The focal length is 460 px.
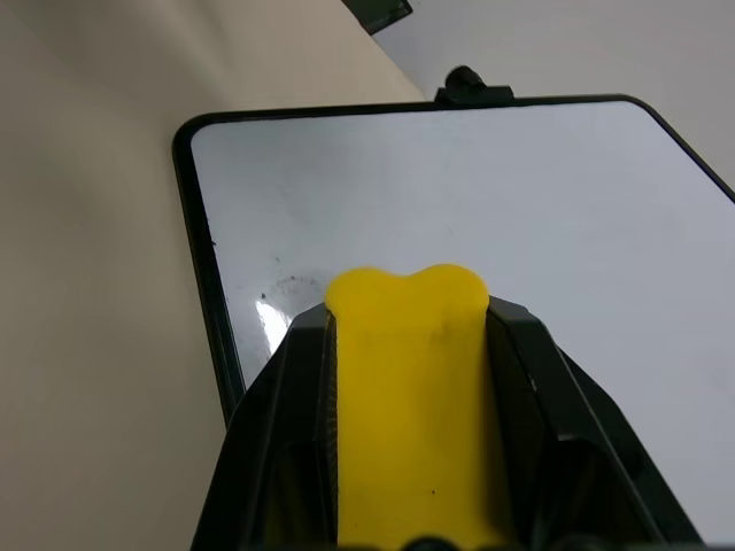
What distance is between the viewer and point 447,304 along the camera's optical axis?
8.8cm

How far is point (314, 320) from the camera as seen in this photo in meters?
0.088

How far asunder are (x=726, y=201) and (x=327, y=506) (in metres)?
0.173

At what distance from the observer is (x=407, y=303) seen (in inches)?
3.43

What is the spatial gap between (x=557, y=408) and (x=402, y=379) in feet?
0.092

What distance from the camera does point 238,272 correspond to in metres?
0.109

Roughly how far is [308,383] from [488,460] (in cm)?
3.3

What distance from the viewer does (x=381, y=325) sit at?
8.5cm

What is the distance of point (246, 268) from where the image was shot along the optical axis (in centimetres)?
11.0

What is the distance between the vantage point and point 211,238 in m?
0.113

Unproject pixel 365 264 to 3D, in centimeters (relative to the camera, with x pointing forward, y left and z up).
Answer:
(11.7, -0.1, 0.3)

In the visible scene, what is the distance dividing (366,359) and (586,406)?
3.7 cm

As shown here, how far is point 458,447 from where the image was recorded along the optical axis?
3.03 inches

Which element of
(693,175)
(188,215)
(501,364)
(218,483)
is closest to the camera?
(218,483)

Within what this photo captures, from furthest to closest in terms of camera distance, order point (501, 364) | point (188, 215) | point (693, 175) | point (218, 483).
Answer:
1. point (693, 175)
2. point (188, 215)
3. point (501, 364)
4. point (218, 483)

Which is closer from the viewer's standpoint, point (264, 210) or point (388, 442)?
point (388, 442)

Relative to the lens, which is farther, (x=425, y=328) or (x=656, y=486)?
(x=425, y=328)

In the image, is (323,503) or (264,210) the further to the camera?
(264,210)

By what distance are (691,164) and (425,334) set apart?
0.147 metres

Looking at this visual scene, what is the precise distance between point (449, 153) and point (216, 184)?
7.3 centimetres

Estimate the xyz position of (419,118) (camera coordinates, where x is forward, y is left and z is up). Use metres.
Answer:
(0.151, -0.019, 0.052)

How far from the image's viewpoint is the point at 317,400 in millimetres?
66

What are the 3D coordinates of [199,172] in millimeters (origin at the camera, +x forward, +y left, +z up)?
(123, 44, 28)
